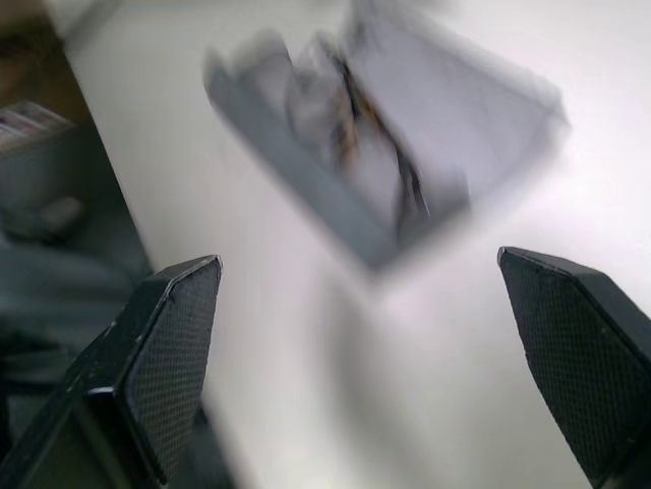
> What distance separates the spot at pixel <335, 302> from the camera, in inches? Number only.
7.0
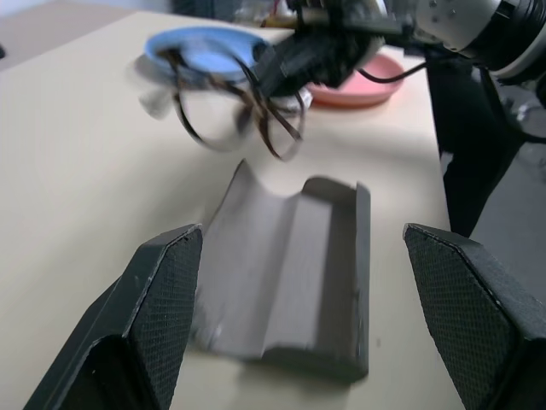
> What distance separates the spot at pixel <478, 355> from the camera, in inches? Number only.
2.6
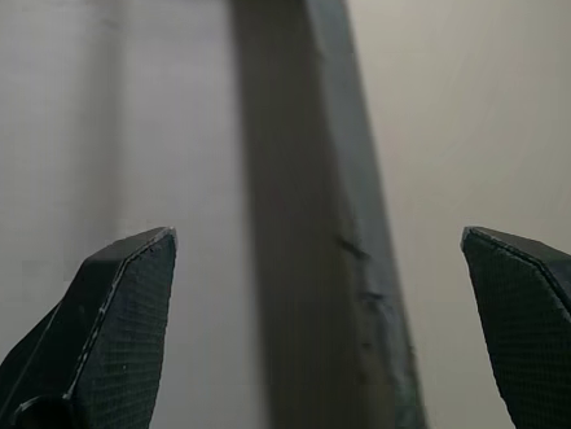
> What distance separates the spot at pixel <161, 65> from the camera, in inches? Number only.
5.7
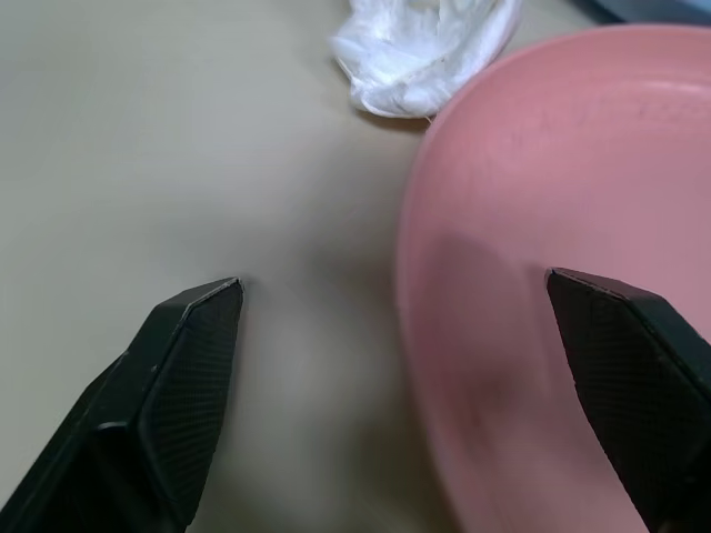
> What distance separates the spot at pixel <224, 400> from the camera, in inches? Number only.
3.3
